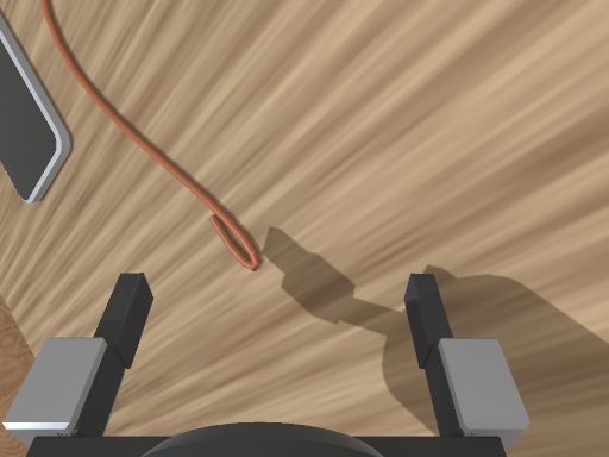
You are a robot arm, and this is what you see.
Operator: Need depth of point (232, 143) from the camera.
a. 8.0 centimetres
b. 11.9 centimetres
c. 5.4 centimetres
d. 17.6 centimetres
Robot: d.
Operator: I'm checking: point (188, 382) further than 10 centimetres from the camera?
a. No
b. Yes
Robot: b.
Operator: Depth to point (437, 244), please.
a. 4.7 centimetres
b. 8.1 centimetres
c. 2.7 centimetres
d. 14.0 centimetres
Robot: d.
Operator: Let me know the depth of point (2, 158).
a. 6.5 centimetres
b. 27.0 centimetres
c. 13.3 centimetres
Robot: b.
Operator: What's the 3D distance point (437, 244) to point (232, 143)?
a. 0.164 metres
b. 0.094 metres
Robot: b.
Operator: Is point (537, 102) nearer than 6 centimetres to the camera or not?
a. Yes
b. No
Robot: b.
